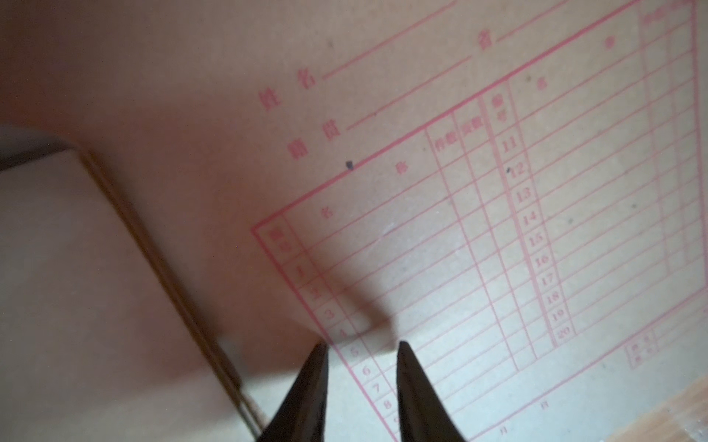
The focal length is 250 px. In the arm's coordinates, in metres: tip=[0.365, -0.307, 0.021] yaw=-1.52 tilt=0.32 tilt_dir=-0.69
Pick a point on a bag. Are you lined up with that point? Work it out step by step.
Bag: at (422, 191)
Where the gripper would land: (357, 351)
Gap right in the image ≈ 0.022 m
Gap up in the image ≈ 0.058 m
Image right, in the arm's axes = (cos(yaw), sin(yaw)) = (cos(-1.52), sin(-1.52)) = (0.051, -0.999)
Image up, in the arm's axes = (-sin(yaw), cos(yaw)) = (0.999, 0.051)
Move = gap right × image right + gap up × image up = 0.022 × (0.051, -0.999) + 0.058 × (0.999, 0.051) = (0.059, -0.019) m
Target = tip + move = (0.365, -0.307) + (0.059, -0.019) = (0.424, -0.326) m
Distance to move = √(0.059² + (-0.019)²) = 0.062 m
Lined up (within 0.02 m)? 0.062 ≥ 0.02, so no
